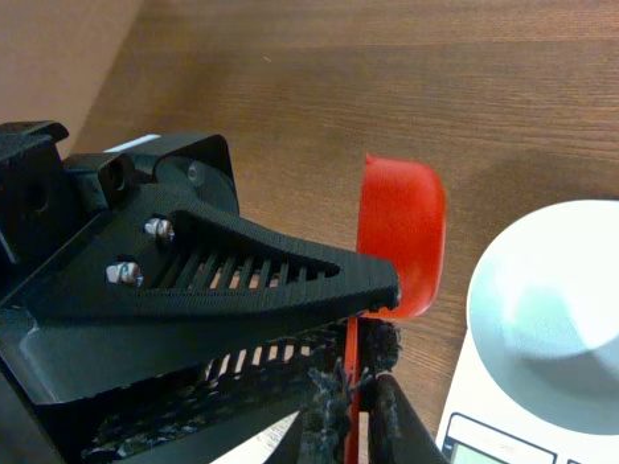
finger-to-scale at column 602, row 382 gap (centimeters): 20.3
